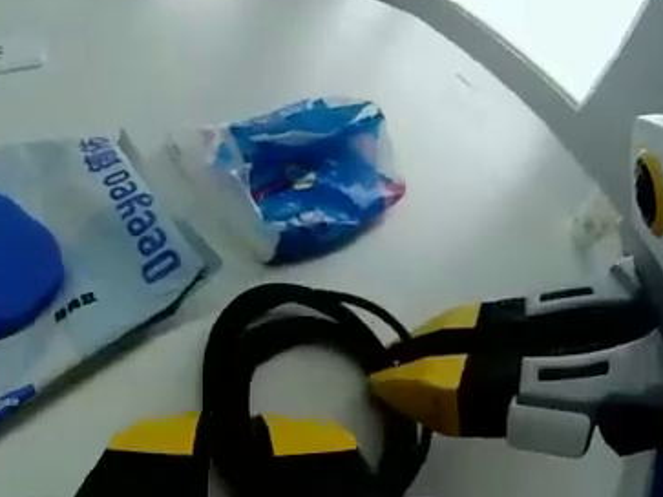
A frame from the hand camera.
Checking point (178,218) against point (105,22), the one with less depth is point (178,218).
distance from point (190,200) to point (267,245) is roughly 5 cm
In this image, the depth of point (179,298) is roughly 15 cm.
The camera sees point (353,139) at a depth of 23 cm.
